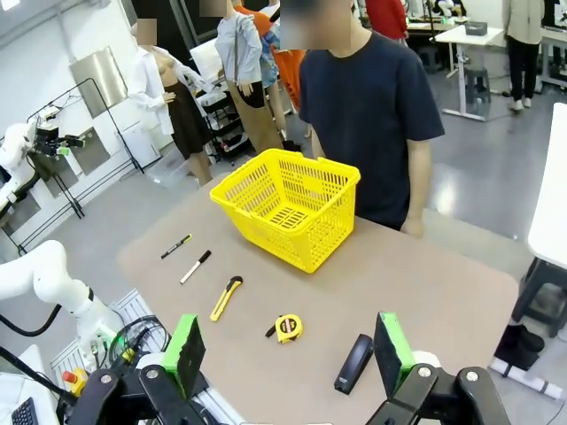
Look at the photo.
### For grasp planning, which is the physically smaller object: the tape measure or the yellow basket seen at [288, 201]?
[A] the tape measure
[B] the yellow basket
A

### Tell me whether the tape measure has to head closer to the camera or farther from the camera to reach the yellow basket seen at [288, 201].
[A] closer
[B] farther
B

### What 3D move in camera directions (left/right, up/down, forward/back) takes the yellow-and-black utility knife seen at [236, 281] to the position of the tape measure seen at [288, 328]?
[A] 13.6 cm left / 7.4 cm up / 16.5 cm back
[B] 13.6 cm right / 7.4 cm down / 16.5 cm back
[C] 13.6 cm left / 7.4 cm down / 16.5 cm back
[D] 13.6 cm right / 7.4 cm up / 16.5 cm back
B

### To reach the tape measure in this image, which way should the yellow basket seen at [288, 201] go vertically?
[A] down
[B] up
A

